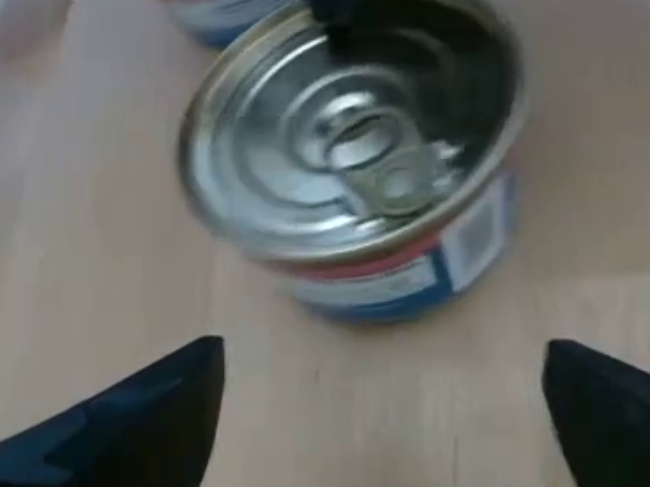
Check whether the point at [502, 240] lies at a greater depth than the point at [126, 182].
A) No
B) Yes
A
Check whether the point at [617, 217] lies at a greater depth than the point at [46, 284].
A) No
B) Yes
A
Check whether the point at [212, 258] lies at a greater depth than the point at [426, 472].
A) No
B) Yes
B
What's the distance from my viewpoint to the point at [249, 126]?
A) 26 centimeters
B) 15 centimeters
B
